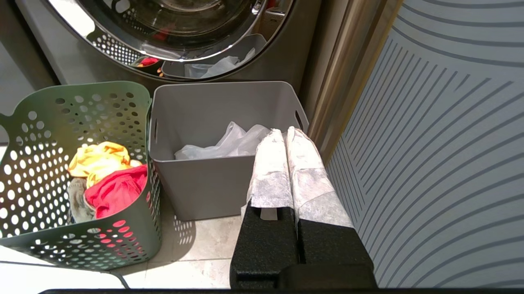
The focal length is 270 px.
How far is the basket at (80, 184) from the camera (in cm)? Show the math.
Physical span: about 41.7 cm
Opposite edges: (80, 84), (80, 269)
Span in pixels = 269 - 84 = 185 px
Depth = focal length * physical span / span in pixels = 270 * 41.7 / 185 = 60.9 cm
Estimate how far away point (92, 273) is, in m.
0.615
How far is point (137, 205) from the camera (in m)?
0.465
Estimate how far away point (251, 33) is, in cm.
61.5
